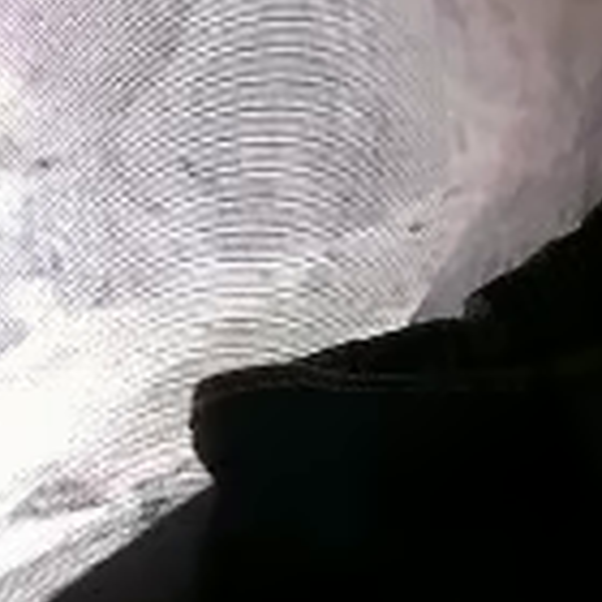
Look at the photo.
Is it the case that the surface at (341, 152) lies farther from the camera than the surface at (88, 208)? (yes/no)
Yes
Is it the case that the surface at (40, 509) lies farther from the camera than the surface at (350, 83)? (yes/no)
No
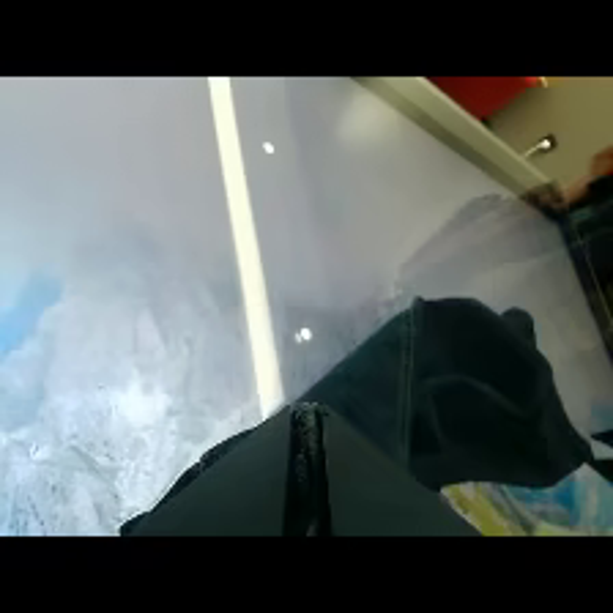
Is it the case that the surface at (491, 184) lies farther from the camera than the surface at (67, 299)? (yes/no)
Yes
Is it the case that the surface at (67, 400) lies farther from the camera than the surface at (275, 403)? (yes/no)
No
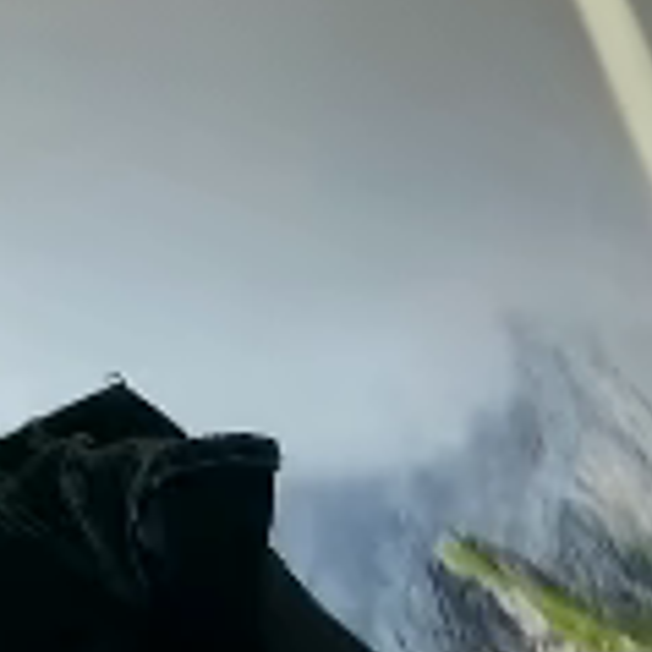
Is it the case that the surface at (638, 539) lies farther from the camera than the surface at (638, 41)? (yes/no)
No
